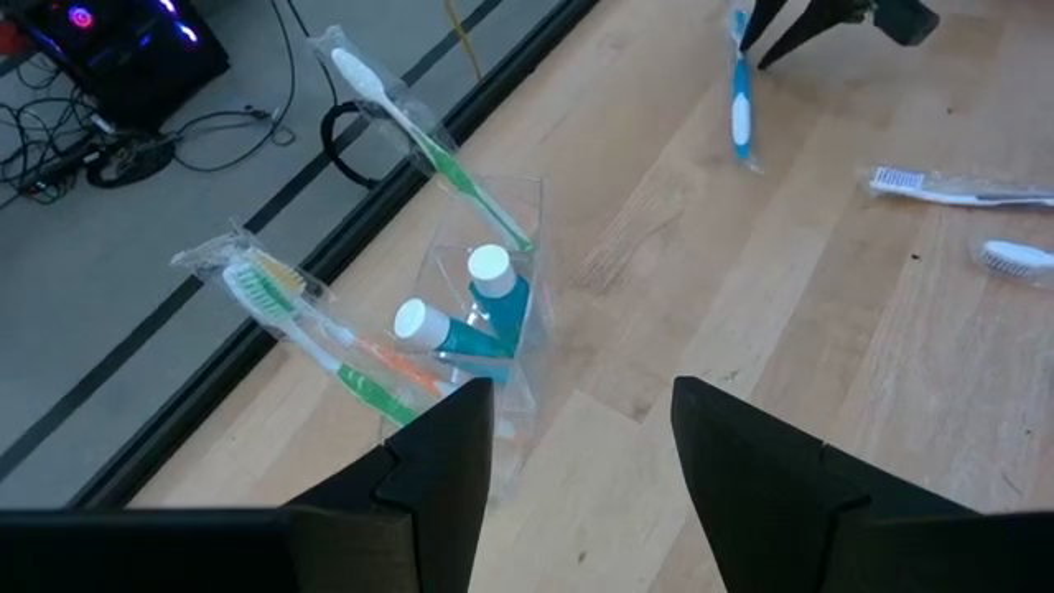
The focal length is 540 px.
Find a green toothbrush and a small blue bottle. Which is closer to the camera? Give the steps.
Green toothbrush: at (257, 294), depth ~ 19.2 cm
Small blue bottle: at (499, 289), depth ~ 28.4 cm
Depths: 19.2 < 28.4
Closer: green toothbrush
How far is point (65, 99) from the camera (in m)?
1.960
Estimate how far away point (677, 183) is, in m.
0.410
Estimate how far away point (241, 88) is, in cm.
203.2
